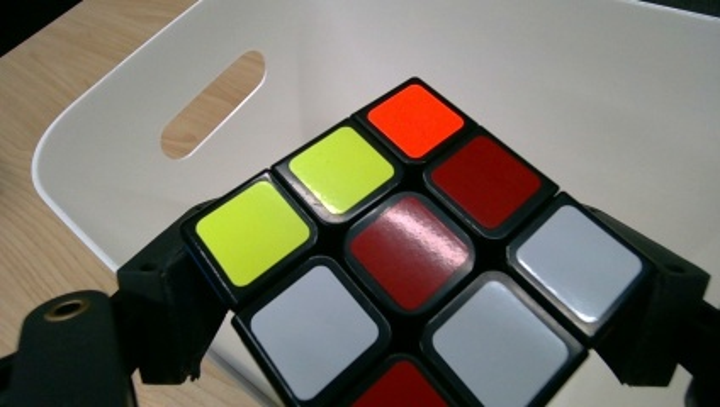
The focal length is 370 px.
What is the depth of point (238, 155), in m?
0.243
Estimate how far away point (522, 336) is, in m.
0.062
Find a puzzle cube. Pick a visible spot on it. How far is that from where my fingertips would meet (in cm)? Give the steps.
Where the fingertips would meet: at (388, 224), depth: about 11.2 cm
Puzzle cube: at (406, 255), depth: about 6.8 cm
Ahead = object depth - fingertip depth = 6.8 - 11.2 = -4.4 cm
Right of the fingertips: about 0.0 cm
Down from the fingertips: about 0.3 cm
Straight-line distance = sqrt(ahead^2 + right^2 + down^2) = sqrt((-4.4)^2 + 0.0^2 + 0.3^2) = 4.4 cm
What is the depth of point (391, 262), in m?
0.068
